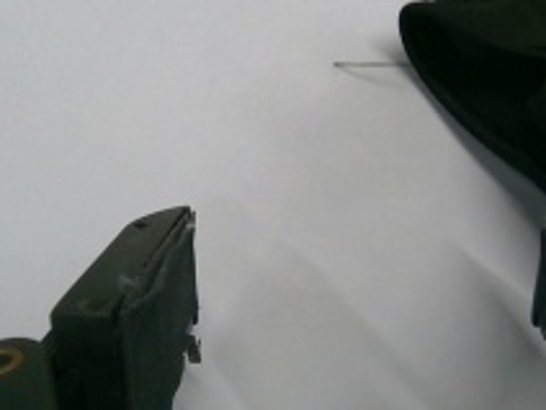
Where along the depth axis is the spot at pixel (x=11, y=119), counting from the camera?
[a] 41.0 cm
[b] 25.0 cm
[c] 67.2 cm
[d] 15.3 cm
[d]
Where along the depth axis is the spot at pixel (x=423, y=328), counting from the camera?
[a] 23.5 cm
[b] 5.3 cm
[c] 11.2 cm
[c]
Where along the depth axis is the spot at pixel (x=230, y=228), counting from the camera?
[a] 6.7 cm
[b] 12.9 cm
[b]
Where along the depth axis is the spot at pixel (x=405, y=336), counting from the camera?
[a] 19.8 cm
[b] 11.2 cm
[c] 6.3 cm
[b]
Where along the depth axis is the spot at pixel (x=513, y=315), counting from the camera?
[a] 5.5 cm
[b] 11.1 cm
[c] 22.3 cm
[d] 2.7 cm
[b]
